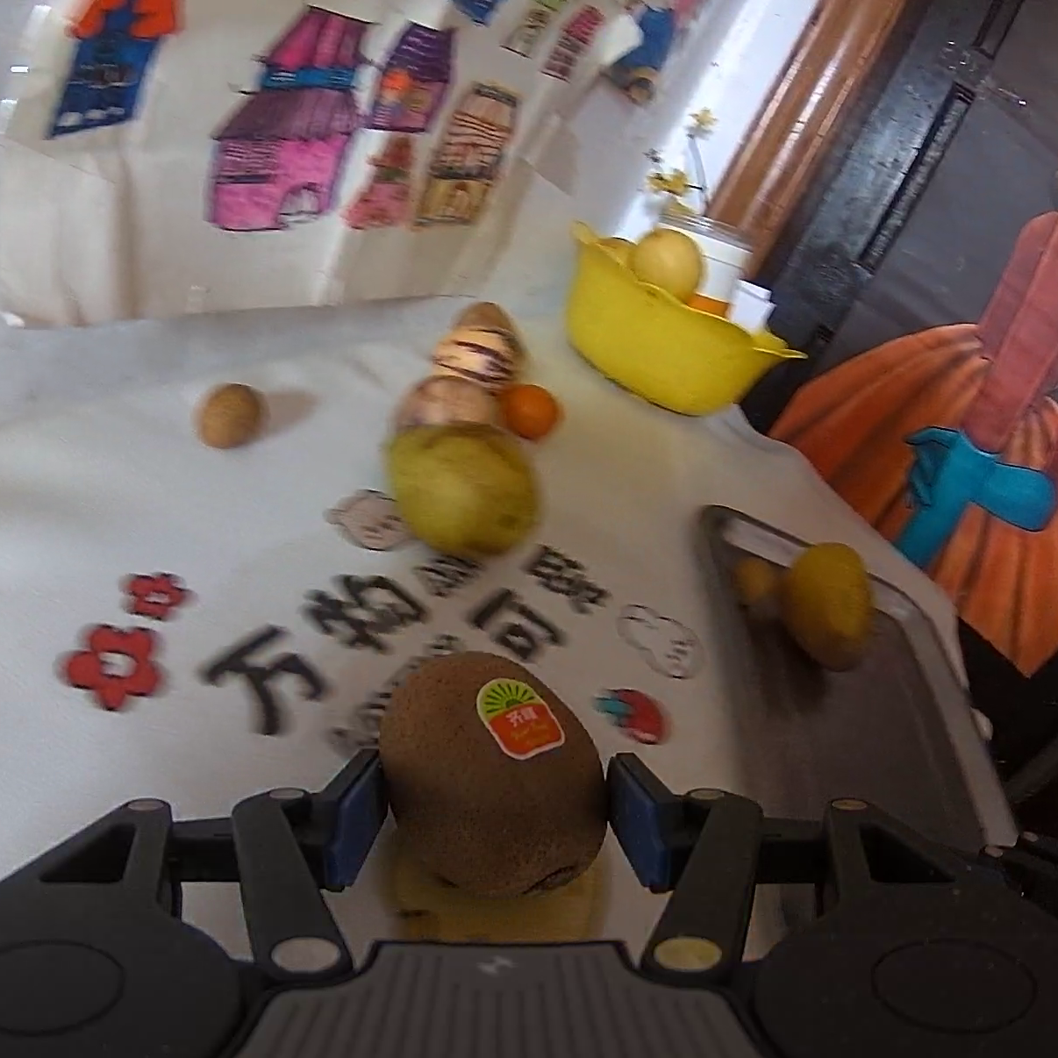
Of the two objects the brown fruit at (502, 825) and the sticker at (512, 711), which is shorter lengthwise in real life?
The sticker
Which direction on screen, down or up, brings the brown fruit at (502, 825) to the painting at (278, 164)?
Up
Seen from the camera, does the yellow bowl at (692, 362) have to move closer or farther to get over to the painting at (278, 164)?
Closer
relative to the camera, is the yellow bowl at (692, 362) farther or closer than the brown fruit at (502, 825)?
Farther
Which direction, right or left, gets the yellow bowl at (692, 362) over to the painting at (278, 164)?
Left
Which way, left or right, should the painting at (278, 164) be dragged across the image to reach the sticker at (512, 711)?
Right
